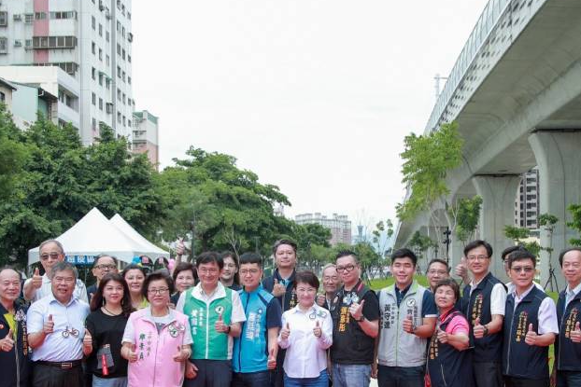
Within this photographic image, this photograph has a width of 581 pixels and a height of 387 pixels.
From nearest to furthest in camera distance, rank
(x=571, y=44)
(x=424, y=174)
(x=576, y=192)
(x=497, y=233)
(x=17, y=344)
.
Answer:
(x=17, y=344)
(x=571, y=44)
(x=576, y=192)
(x=424, y=174)
(x=497, y=233)

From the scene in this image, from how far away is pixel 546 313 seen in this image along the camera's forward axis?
18.0 ft

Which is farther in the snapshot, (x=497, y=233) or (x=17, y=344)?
(x=497, y=233)

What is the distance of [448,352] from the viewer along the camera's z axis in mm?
5741

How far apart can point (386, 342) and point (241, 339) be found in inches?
46.4

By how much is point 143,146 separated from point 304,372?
218 feet

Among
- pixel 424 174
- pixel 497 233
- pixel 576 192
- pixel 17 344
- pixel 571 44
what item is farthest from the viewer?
pixel 497 233

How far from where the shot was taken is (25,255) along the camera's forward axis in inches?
1078

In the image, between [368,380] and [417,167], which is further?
[417,167]

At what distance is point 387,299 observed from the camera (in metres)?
6.06

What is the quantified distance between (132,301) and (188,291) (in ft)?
1.51

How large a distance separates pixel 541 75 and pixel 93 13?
45543 mm

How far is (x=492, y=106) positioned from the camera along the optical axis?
27598mm

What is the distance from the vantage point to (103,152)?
95.6ft

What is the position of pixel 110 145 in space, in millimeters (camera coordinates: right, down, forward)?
(-6972, -1835, 29428)

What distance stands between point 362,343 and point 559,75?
18.1 m

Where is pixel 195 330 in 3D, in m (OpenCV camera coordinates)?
(-0.75, 1.10, 5.94)

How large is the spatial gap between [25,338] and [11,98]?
4288 cm

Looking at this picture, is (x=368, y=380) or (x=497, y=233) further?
(x=497, y=233)

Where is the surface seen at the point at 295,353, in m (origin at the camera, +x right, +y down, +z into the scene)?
(0.04, 1.29, 5.94)

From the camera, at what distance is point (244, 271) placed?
20.1 ft

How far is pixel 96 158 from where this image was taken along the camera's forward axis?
29104 mm

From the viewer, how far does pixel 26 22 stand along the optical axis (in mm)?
59322
